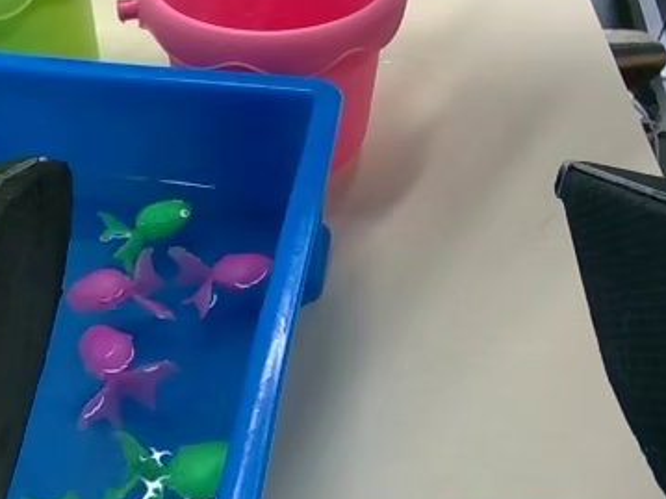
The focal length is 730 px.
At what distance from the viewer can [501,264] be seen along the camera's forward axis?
333mm

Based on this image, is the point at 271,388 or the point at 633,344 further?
the point at 271,388

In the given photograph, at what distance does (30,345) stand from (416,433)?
211 mm

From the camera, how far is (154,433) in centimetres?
25.0

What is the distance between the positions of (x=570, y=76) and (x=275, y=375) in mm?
315

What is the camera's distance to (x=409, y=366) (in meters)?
0.291

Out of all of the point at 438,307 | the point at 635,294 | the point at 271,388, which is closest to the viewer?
the point at 635,294

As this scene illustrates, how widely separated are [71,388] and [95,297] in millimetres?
39

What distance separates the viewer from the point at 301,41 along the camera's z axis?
28.4 cm

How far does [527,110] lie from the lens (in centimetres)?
41.3

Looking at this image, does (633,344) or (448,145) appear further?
(448,145)

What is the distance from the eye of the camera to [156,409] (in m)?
0.256

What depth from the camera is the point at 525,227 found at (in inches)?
13.77

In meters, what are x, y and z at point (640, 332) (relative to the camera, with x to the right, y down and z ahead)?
(0.034, 0.009, 0.084)

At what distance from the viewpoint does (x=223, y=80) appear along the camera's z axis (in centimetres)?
27.8

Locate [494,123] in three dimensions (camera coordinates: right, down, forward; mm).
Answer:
(87, -70, 404)

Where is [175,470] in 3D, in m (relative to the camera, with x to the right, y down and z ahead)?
(-0.051, 0.070, 0.237)

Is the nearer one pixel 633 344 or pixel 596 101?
pixel 633 344

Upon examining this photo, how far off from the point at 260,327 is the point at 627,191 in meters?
0.135

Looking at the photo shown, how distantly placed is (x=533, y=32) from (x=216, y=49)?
26.3 centimetres

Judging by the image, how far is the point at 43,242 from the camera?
0.084 m

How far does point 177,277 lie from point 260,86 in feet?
0.278

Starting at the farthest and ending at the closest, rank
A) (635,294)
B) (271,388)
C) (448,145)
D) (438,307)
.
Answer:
(448,145), (438,307), (271,388), (635,294)
